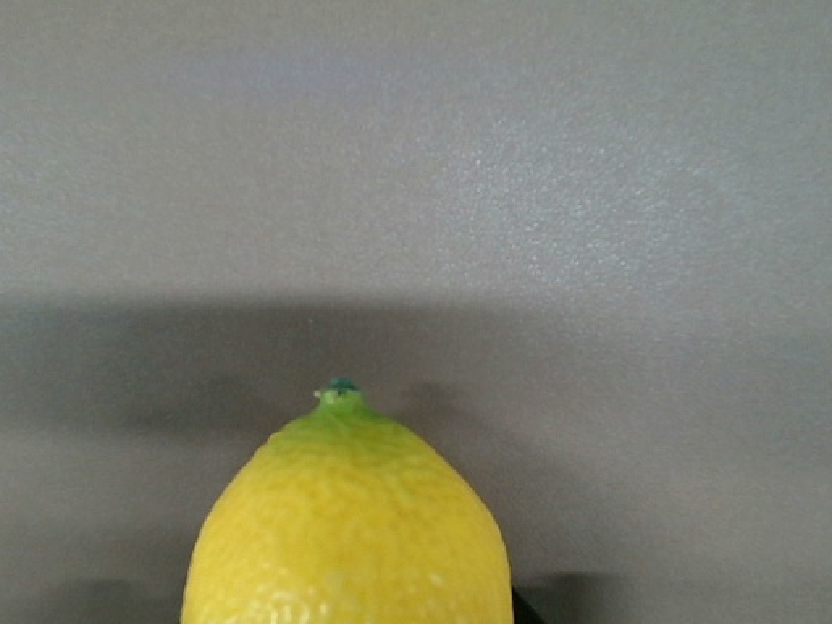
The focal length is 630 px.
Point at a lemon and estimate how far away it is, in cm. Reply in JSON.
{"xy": [349, 597], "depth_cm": 8.9}
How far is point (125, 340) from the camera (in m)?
0.138
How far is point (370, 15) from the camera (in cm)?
13.0
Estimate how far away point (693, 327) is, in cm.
13.5
